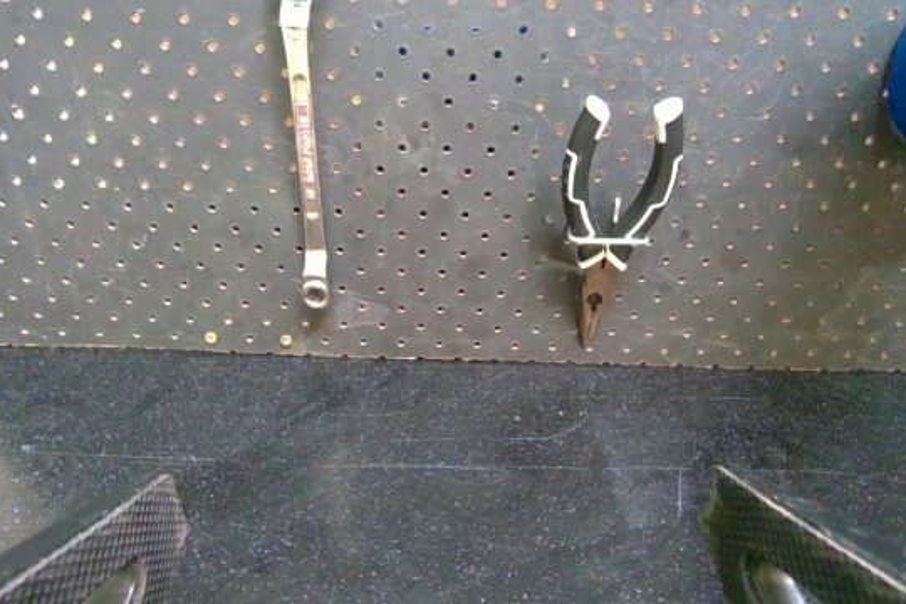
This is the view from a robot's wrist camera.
Robot, is the wrench at (304, 151) under 6 inches from your finger tips?

nope

Give the horizontal offset in the image from the fingertips to the pliers at (601, 282). Use inches. A rough figure will do. Leave out the unit. Count right as positive.

4

